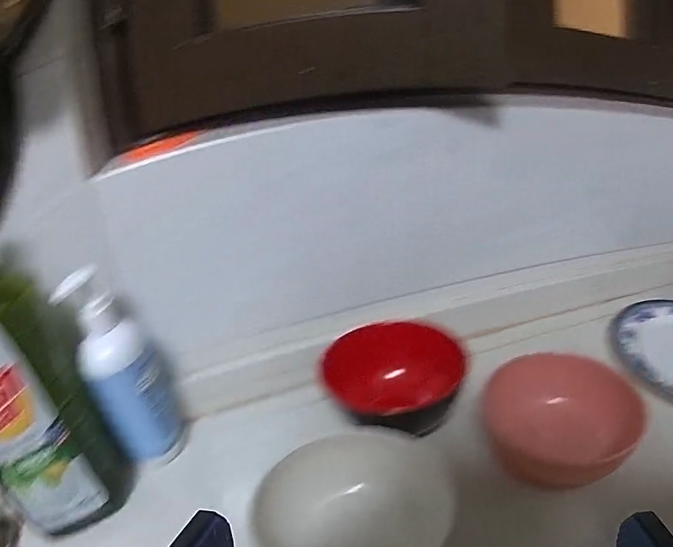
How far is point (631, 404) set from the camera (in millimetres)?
294

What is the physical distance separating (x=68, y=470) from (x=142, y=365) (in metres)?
0.102

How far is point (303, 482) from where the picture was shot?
0.958 ft

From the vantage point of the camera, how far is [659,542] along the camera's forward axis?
0.215 feet

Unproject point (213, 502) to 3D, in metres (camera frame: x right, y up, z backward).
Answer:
(-0.103, -0.172, -0.329)

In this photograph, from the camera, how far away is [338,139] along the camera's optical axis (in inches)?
15.22

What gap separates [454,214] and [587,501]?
28.4 cm

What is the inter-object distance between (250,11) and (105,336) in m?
0.302

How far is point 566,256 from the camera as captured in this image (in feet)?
1.631

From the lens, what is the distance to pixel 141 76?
0.374m

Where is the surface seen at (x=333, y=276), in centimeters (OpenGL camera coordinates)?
(-0.3, -0.2, -43.3)

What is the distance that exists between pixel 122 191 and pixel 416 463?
0.305 metres

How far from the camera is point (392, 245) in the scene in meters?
0.437

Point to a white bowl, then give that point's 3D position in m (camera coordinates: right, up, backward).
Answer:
(354, 520), at (0.008, -0.168, -0.291)

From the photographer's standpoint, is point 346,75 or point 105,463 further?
point 346,75

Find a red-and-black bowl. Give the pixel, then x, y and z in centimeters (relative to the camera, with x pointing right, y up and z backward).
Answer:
[392,368], at (4.9, -8.3, -40.5)

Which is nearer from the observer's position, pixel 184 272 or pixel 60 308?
pixel 60 308

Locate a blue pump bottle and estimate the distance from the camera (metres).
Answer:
[127, 375], 0.333 metres

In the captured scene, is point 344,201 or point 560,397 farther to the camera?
point 344,201

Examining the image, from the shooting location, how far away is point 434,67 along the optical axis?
358 millimetres

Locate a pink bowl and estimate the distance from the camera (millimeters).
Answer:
(561, 415), 335 millimeters

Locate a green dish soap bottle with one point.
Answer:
[17, 404]
